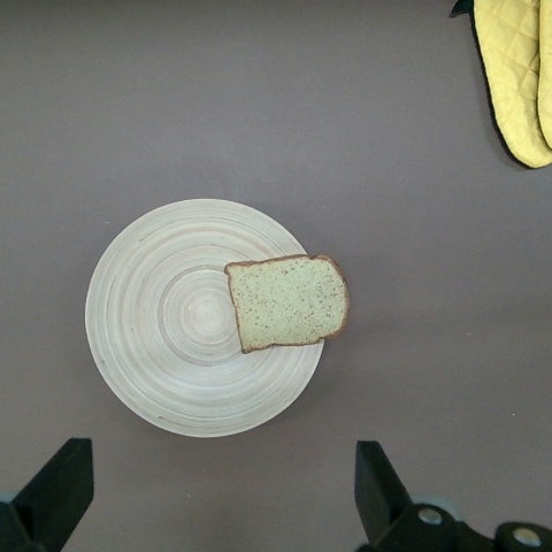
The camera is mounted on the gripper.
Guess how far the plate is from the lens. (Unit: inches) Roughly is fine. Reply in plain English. Its depth is about 23 in.
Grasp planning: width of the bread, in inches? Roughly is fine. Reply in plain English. My estimate is 5 in.
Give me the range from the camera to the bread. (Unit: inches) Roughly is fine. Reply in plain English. Looks like 21 in.
